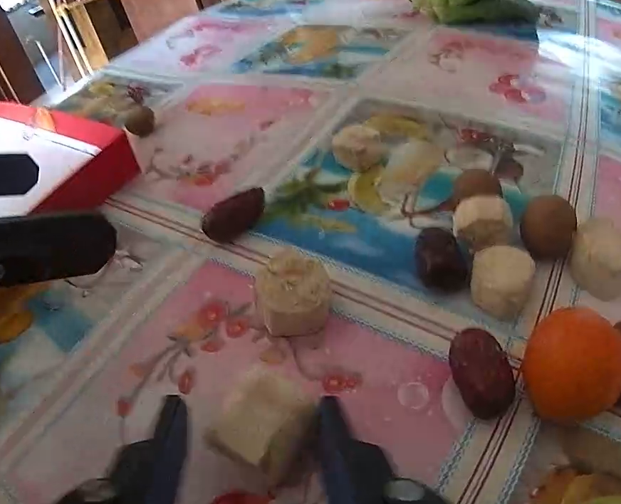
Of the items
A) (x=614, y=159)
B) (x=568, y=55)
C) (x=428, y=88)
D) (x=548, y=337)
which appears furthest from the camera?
(x=568, y=55)

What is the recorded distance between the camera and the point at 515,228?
169mm

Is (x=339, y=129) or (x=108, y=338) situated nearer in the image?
(x=108, y=338)

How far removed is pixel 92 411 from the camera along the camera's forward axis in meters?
0.138

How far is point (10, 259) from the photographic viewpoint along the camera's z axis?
8.9 cm

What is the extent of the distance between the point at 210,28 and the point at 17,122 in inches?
9.18

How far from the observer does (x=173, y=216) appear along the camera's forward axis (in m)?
0.212

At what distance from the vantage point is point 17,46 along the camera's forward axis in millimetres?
2745

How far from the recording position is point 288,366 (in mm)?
143

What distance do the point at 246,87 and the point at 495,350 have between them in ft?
0.860

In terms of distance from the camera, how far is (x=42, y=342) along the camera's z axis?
0.544ft

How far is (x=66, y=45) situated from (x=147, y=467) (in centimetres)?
234.7

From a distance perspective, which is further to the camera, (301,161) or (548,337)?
(301,161)

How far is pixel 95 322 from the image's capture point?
0.169 meters

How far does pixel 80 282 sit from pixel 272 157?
119 millimetres

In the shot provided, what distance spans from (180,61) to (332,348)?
0.351 meters

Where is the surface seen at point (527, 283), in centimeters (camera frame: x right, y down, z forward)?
(7.4, 0.9, 13.5)

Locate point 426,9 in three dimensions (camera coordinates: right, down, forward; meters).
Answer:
(0.114, -0.227, 0.357)

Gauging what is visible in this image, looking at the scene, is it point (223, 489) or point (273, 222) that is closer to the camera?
point (223, 489)

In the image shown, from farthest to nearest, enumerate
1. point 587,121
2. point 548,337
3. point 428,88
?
1. point 428,88
2. point 587,121
3. point 548,337

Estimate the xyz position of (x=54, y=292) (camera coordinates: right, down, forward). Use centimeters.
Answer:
(-12.4, 1.8, 18.8)

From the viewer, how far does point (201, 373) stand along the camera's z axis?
14.5cm

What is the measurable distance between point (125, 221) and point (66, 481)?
0.138m
